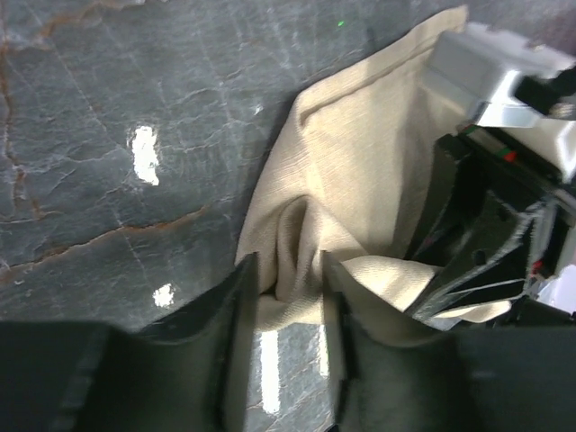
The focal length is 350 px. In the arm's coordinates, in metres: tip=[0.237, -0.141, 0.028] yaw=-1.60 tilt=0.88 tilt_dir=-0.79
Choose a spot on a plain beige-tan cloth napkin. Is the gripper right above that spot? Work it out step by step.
Plain beige-tan cloth napkin: pixel (343, 186)
Spot straight below the gripper: (266, 250)
Error right in the image ~ 0.058 m
Error up in the image ~ 0.021 m
Image right, in the arm's axes = (cos(yaw), sin(yaw)) = (cos(-1.60), sin(-1.60)) = (-0.029, -1.000)
Image up, in the arm's axes = (-sin(yaw), cos(yaw)) = (1.000, -0.029)
Move = error right * image right + error up * image up = 0.058 * (-0.029, -1.000) + 0.021 * (1.000, -0.029) = (0.019, -0.059) m
Target = tip + move = (0.237, -0.141) + (0.019, -0.059) = (0.256, -0.200) m
Length of the move = sqrt(0.019**2 + (-0.059)**2) = 0.062 m
Lined up (within 0.02 m)? 0.062 >= 0.02, so no
